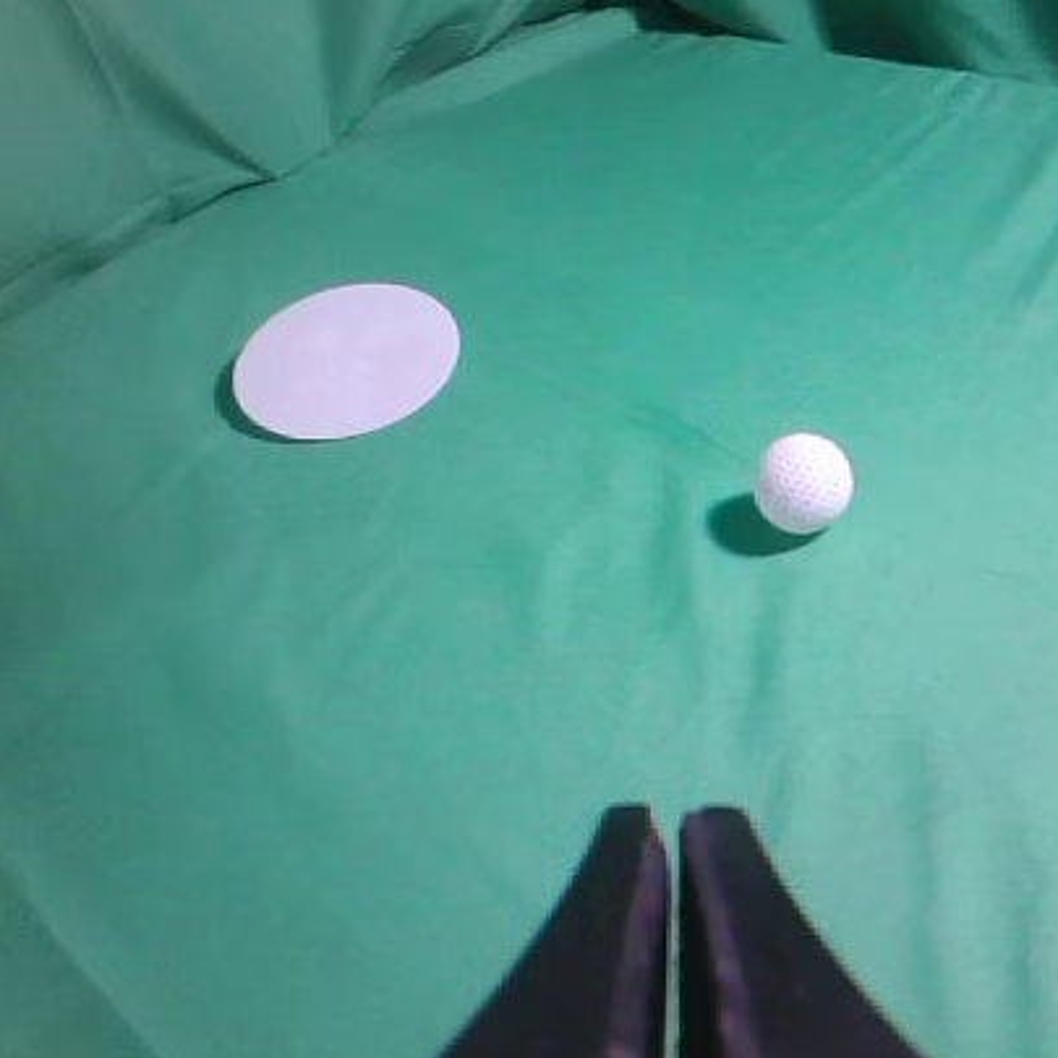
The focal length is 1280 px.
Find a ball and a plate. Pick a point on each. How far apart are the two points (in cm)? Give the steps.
Ball: pixel (803, 481), depth ≈ 51.1 cm
Plate: pixel (351, 359), depth ≈ 68.9 cm
Offset in the image plane ≈ 23.5 cm
Depth offset = 68.9 - 51.1 = 17.8 cm
Distance = √(offset in the image plane² + depth offset²) = √(23.5² + 17.8²) = 29.5 cm
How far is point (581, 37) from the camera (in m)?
0.973
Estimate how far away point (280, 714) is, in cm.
51.5
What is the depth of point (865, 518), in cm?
53.5
